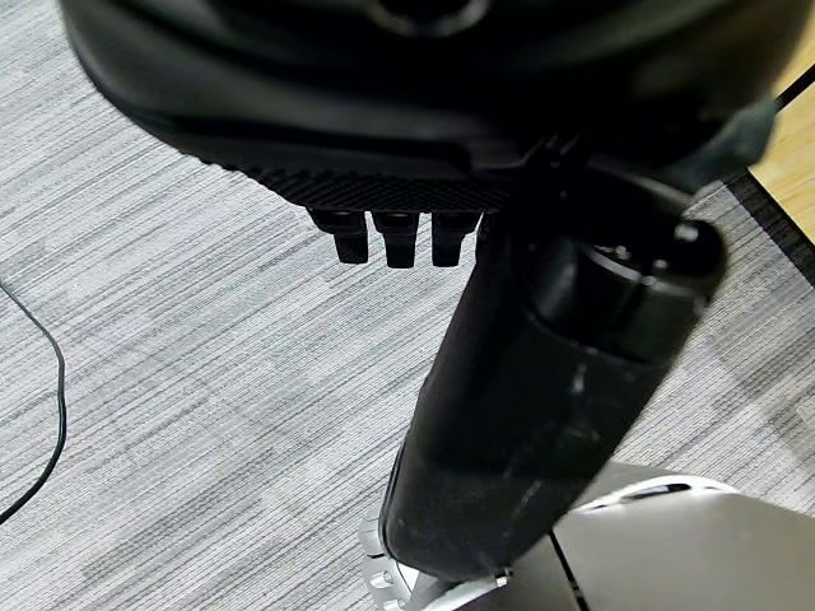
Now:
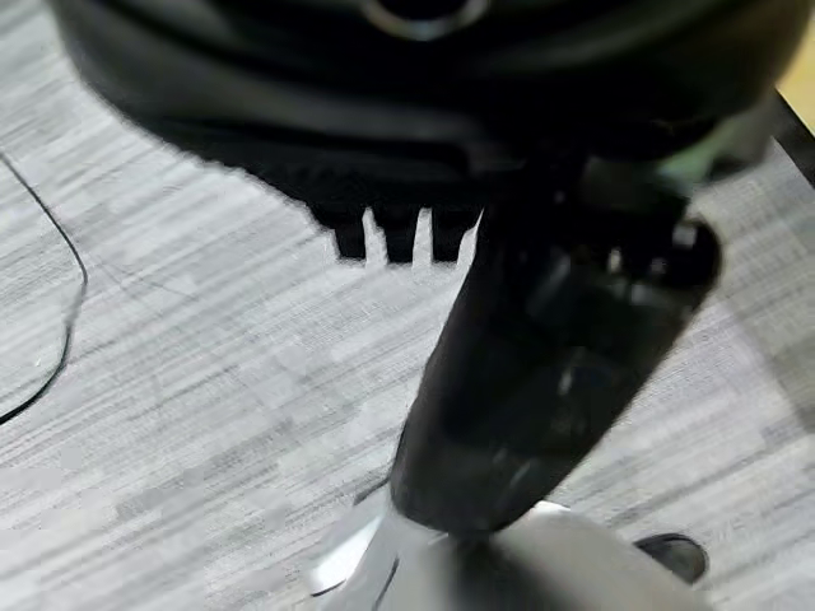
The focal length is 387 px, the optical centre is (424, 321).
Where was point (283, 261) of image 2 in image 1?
[247, 287]
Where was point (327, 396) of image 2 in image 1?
[309, 420]
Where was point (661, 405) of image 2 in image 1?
hidden
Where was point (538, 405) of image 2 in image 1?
on the gripper
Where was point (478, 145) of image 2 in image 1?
on the gripper
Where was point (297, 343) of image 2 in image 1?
[269, 369]
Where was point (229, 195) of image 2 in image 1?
[182, 223]
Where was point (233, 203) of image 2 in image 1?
[187, 231]
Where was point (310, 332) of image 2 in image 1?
[282, 357]
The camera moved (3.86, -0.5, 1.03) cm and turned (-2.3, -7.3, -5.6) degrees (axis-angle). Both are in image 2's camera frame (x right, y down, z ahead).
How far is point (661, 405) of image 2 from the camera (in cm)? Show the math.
Same point in image 1: hidden, so can't triangulate
Depth by eye ≈ 56.4 cm
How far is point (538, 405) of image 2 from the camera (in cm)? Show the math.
Same point in image 1: it moves with the camera, so can't triangulate
Depth by eye ≈ 6.1 cm
